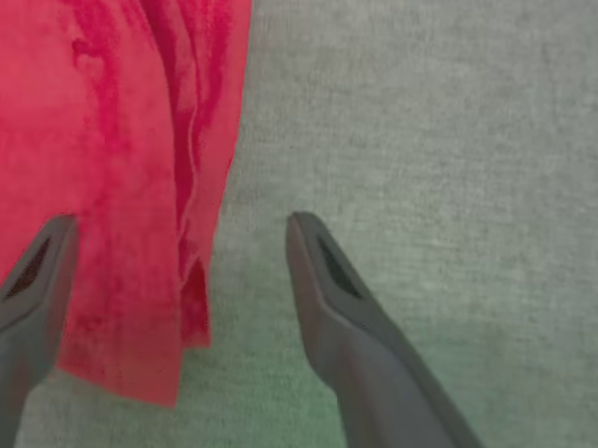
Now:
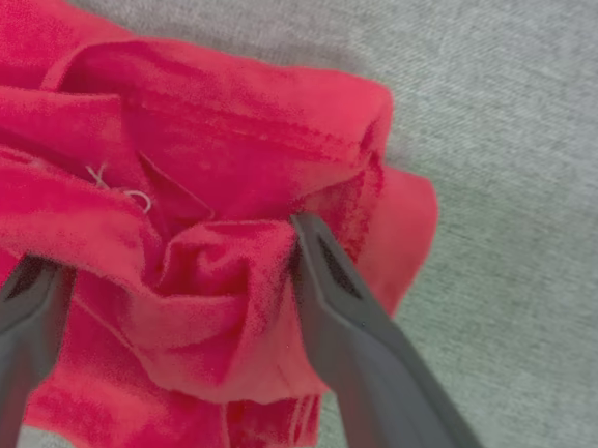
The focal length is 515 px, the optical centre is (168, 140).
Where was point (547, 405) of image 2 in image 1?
out of view
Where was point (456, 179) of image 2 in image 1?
hidden
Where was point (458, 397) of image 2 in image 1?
out of view
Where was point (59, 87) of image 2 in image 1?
out of view
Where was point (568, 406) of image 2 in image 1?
out of view
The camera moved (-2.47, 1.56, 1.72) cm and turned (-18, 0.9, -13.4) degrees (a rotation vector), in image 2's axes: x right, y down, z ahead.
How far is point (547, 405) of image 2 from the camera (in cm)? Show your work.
Same point in image 1: out of view, so can't triangulate
Estimated depth ≈ 12.3 cm
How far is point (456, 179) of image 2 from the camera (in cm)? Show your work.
Same point in image 1: hidden, so can't triangulate
Estimated depth ≈ 12.1 cm
